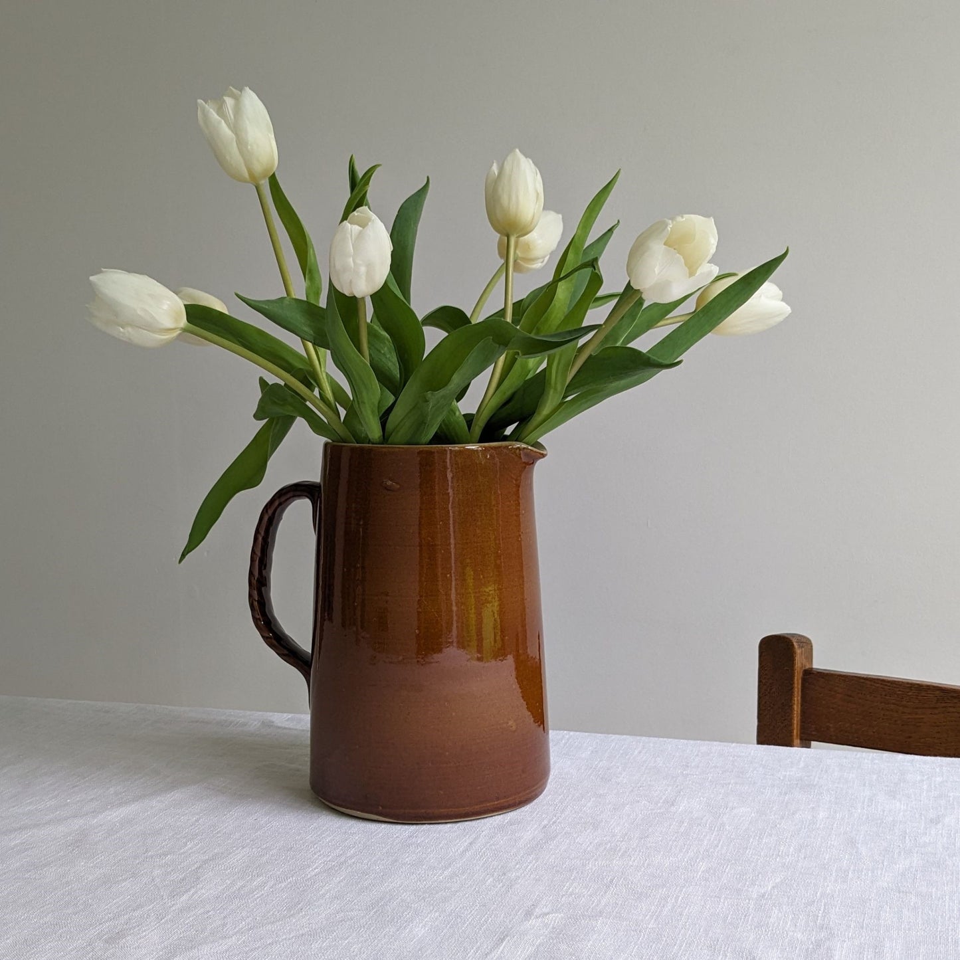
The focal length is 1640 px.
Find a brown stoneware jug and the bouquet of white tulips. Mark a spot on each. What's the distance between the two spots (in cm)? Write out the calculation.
Brown stoneware jug: at (420, 630), depth ≈ 100.6 cm
Bouquet of white tulips: at (474, 342), depth ≈ 96.9 cm
Difference in the image plane ≈ 17.6 cm
Depth difference = 100.6 − 96.9 = 3.7 cm
Distance = √(difference in the image plane² + depth difference²) = √(17.6² + 3.7²) = 18.0 cm
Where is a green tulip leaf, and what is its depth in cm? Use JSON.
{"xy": [662, 347], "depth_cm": 104.0}
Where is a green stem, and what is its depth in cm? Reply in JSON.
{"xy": [292, 293], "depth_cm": 104.4}
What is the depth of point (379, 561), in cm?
101.2
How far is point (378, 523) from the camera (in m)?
1.013
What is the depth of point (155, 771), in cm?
111.6
